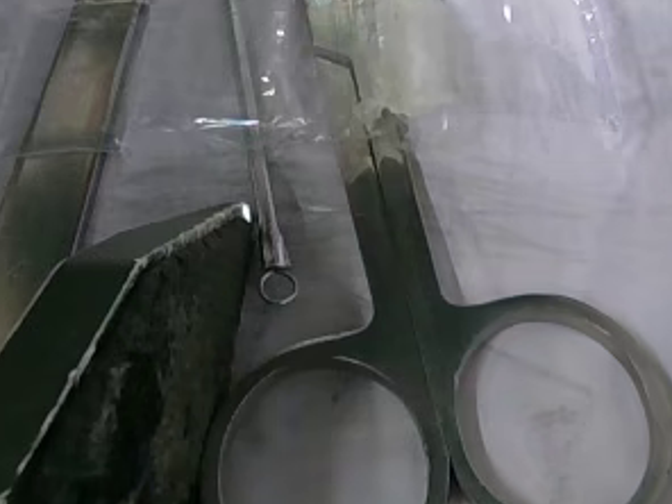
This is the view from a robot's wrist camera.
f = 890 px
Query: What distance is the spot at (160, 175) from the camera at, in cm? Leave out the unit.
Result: 11.5
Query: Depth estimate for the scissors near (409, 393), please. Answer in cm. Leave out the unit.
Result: 9.5
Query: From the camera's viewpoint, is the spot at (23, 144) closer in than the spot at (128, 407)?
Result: Nope.
